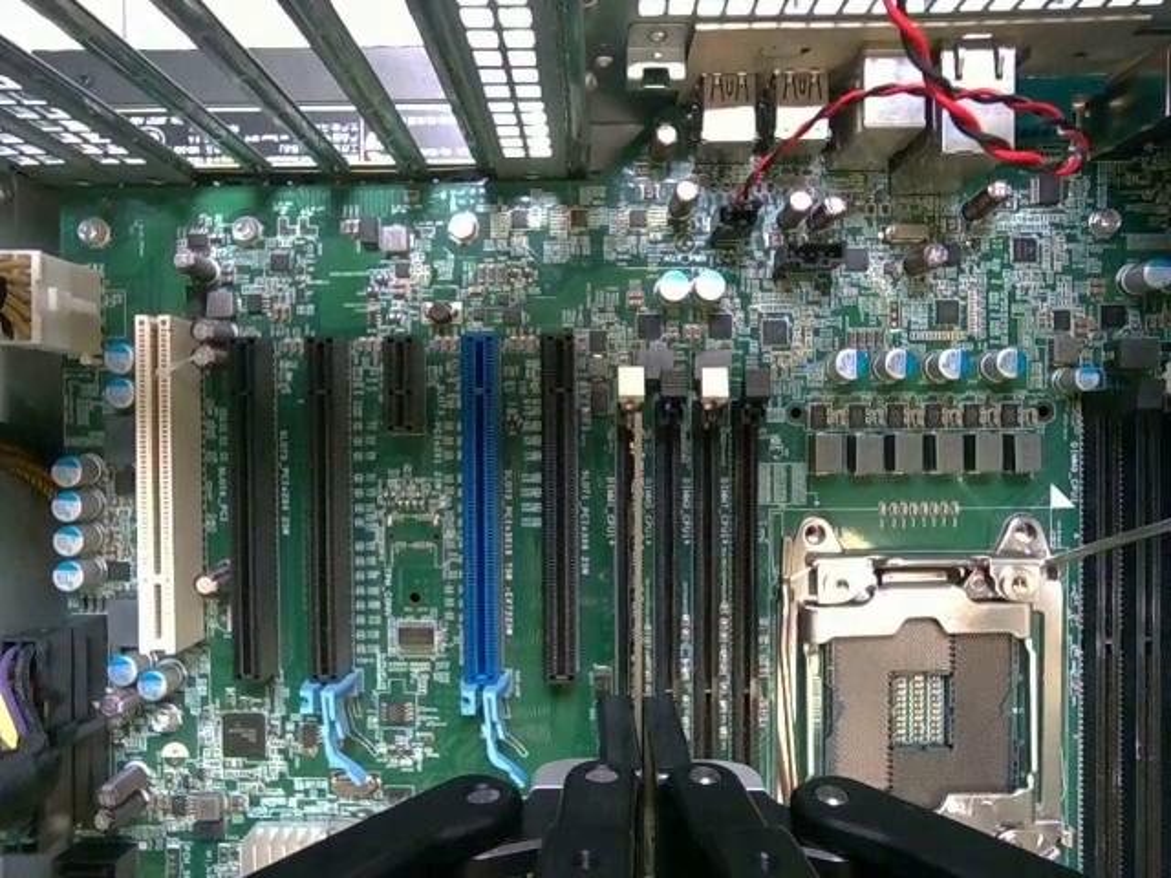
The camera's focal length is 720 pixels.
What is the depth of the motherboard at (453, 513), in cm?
19.4
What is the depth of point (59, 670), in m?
0.180
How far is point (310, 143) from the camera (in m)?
0.173
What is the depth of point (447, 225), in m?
0.195
